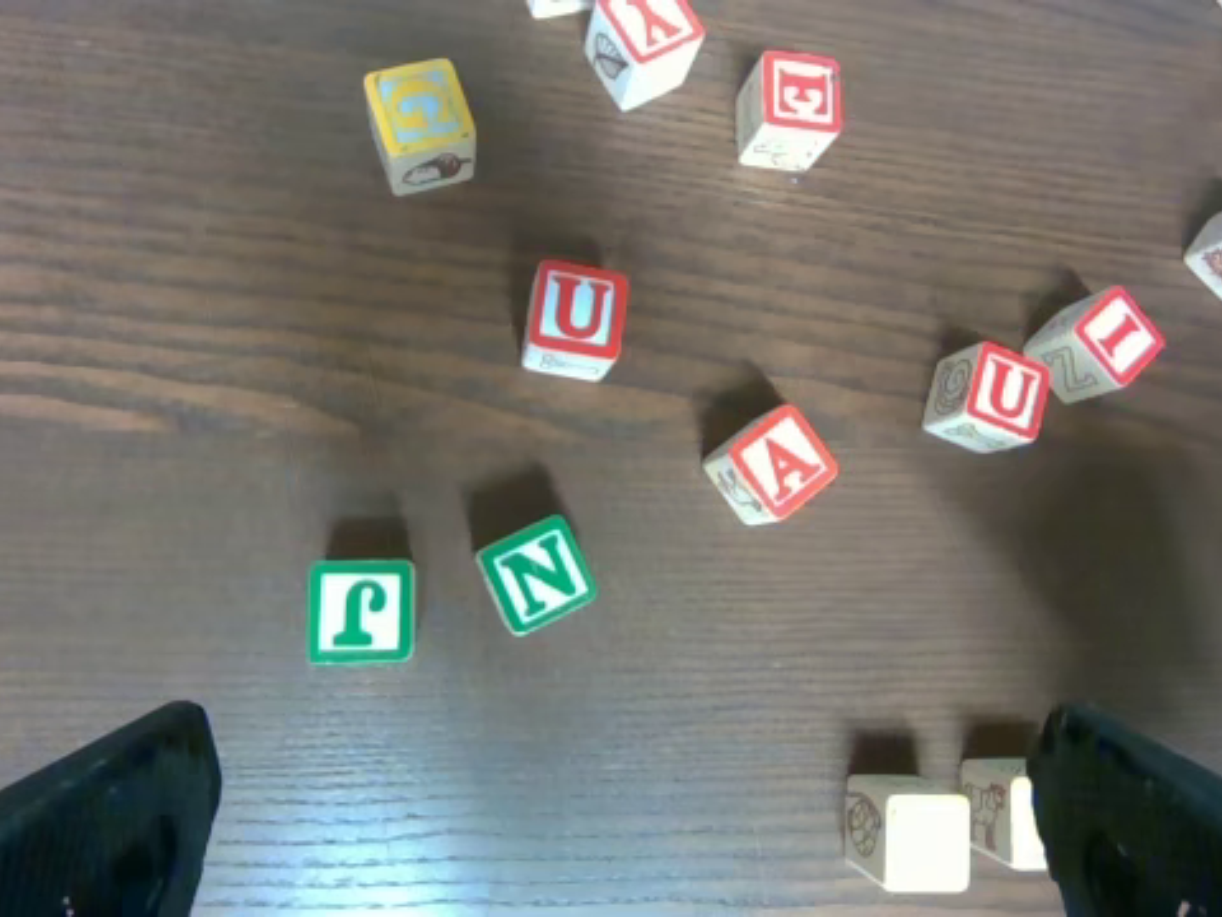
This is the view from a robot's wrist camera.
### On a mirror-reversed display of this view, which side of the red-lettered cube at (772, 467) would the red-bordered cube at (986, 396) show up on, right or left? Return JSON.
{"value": "left"}

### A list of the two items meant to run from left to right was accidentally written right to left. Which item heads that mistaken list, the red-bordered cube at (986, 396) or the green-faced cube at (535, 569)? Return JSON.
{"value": "the red-bordered cube"}

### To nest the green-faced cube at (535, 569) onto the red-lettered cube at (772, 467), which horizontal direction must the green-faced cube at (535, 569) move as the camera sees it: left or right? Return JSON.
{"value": "right"}

